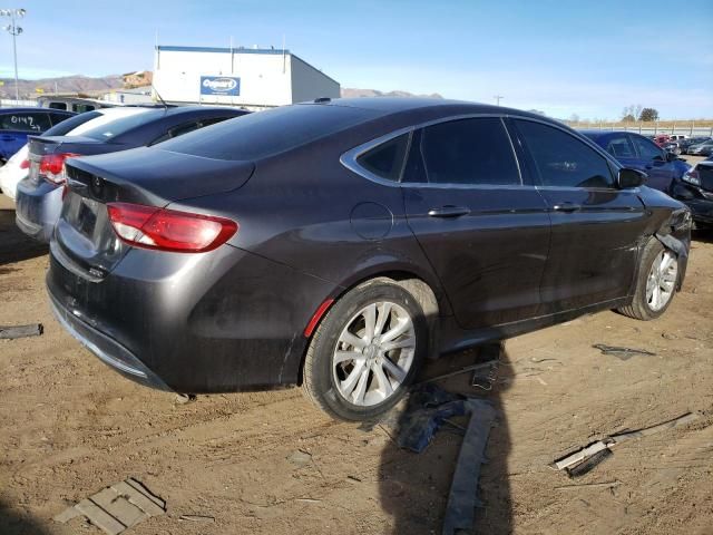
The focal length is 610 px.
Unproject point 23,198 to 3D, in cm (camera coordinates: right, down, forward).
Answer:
(-299, -62, 546)

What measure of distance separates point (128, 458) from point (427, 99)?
2.63 m

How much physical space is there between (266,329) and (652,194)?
3.69 m

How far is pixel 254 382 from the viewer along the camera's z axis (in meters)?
2.83

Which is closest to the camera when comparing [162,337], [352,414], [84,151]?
[162,337]

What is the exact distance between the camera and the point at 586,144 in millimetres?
4469

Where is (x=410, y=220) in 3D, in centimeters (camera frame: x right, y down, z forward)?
(28, -25, 315)

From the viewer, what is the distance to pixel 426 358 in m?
3.45

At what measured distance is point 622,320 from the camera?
17.1 feet

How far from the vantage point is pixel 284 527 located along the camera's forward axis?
245 cm

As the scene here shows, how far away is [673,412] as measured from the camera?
355 centimetres

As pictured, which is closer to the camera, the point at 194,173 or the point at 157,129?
the point at 194,173

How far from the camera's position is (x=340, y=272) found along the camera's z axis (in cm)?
289

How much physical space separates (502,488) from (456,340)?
3.22ft

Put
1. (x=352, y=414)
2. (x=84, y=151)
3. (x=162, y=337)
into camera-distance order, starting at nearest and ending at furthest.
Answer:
(x=162, y=337) < (x=352, y=414) < (x=84, y=151)

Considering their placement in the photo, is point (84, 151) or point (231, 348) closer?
point (231, 348)

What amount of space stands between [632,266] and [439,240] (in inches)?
87.5

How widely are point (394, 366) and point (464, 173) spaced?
118 centimetres

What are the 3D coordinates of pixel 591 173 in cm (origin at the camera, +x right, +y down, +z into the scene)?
(170, -68, 441)

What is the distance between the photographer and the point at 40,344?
4.11 metres

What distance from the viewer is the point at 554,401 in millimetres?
3635

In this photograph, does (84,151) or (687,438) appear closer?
(687,438)

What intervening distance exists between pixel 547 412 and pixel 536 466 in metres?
0.60
